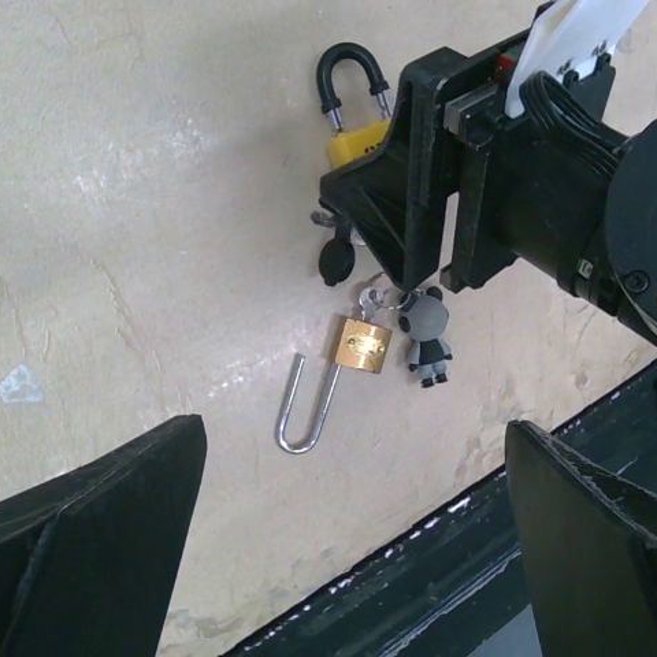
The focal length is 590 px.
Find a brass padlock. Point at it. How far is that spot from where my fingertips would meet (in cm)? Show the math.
Where the fingertips would meet: pixel (352, 430), depth ≈ 14.8 cm
Brass padlock: pixel (364, 338), depth ≈ 32.2 cm
Forward = object depth - fingertip depth = 32.2 - 14.8 = 17.4 cm
Right of the fingertips ≈ -0.3 cm
Down from the fingertips ≈ -2.2 cm
Straight-line distance = √(forward² + right² + down²) = √(17.4² + (-0.3)² + (-2.2)²) = 17.5 cm
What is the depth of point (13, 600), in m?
0.070
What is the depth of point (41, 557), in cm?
7.6
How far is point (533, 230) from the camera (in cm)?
20.5
